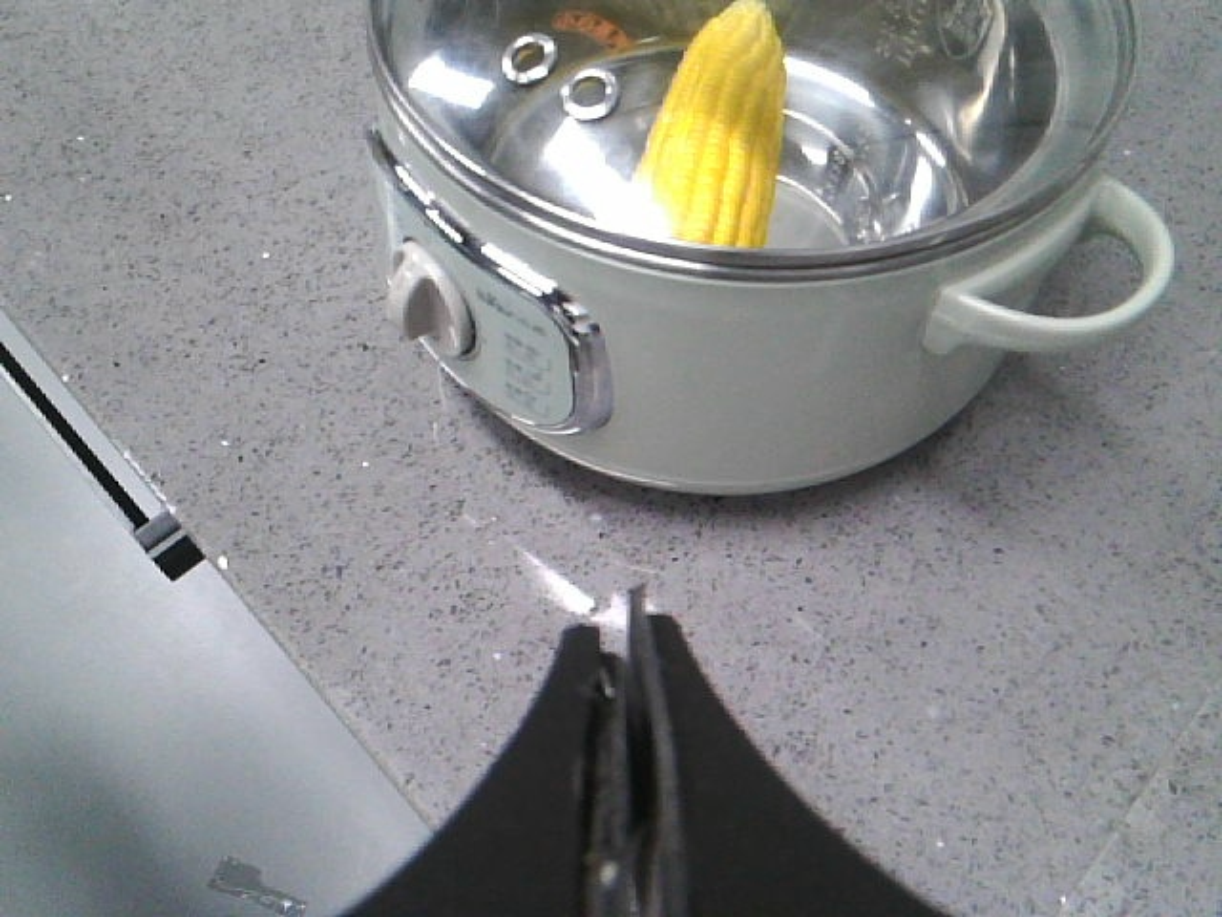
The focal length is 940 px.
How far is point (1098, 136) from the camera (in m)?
0.26
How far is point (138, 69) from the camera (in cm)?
48.8
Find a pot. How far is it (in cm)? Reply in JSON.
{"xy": [764, 344], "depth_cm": 25.7}
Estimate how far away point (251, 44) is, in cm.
50.0
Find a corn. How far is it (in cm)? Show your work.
Position in the image: (720, 125)
Edges: (658, 113), (783, 129)
Size in pixels = sqrt((783 - 658)**2 + (129 - 113)**2) = 126 px
Actual size ~ 4.5 cm
Distance from the camera = focal length * actual size / size in pixels = 940 * 4.5 / 126 = 33.6 cm
